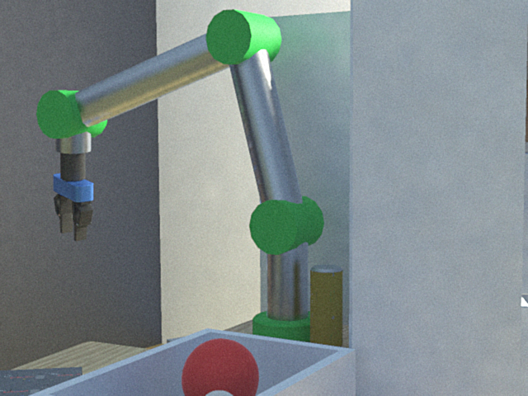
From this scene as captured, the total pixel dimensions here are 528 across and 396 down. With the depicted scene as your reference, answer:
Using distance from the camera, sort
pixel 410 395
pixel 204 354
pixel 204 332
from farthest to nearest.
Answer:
1. pixel 204 332
2. pixel 410 395
3. pixel 204 354

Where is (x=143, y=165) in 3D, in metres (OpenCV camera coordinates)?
(-0.658, -0.178, 4.733)

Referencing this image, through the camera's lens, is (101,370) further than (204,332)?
No

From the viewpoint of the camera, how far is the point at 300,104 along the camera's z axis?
5.238 ft

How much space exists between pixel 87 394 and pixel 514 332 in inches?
18.18

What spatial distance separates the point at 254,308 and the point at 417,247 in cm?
356.3

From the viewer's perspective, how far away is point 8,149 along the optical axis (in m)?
4.052

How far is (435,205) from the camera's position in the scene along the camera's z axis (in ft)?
3.127

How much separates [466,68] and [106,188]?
12.304ft

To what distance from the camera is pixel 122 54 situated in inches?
180.06

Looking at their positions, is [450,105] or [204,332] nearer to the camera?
[450,105]

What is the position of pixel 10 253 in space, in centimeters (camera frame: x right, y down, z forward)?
(-119.4, 26.2, 408.9)

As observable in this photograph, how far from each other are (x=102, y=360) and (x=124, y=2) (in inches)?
137.30

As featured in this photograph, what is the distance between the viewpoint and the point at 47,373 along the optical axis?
3.212ft

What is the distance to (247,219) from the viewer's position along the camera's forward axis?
14.632 ft

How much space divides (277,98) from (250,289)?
120.97 inches

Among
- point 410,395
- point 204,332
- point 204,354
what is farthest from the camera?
point 204,332

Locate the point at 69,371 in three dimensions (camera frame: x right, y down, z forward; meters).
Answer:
(-0.220, 0.197, 0.985)

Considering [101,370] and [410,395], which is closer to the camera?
[101,370]

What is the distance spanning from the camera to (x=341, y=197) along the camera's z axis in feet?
5.143

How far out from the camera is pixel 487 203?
94.5 cm

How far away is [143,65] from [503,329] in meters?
0.865

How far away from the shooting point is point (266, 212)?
4.758 ft
